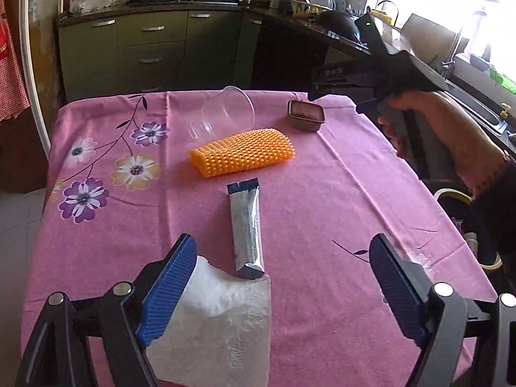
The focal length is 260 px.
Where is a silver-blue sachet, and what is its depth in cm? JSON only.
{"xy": [247, 228], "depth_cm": 24.5}
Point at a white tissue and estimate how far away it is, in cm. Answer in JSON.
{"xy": [222, 327], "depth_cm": 14.9}
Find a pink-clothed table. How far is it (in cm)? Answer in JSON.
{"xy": [119, 232], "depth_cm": 22.9}
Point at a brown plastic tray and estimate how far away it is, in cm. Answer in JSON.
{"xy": [306, 114], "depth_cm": 46.3}
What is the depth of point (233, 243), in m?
0.257
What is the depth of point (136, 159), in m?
0.315
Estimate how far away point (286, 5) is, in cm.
159.5
